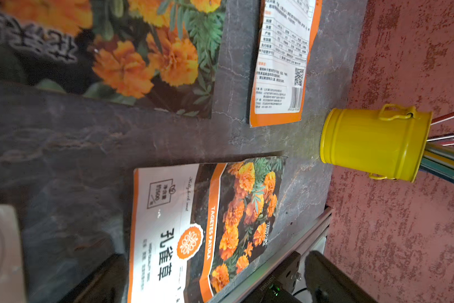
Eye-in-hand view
The approach-axis offset between the TCP and the marigold seed bag at (204, 230) is 4.5cm.
Relative to the jaws, the side-to-side position of the marigold seed bag at (204, 230) is 0.8cm left.
